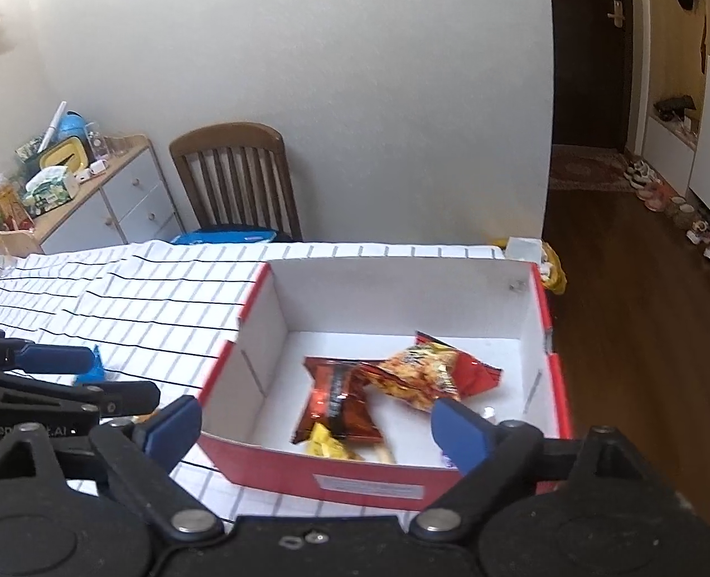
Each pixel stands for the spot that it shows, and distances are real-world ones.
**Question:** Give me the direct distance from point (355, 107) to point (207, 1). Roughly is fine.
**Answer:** 55 cm

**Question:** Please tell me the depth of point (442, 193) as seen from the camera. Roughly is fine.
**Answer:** 127 cm

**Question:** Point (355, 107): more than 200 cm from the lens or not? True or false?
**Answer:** false

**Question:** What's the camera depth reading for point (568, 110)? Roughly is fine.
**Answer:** 236 cm

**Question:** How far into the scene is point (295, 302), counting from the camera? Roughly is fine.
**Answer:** 46 cm

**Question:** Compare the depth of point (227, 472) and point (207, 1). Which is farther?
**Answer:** point (207, 1)

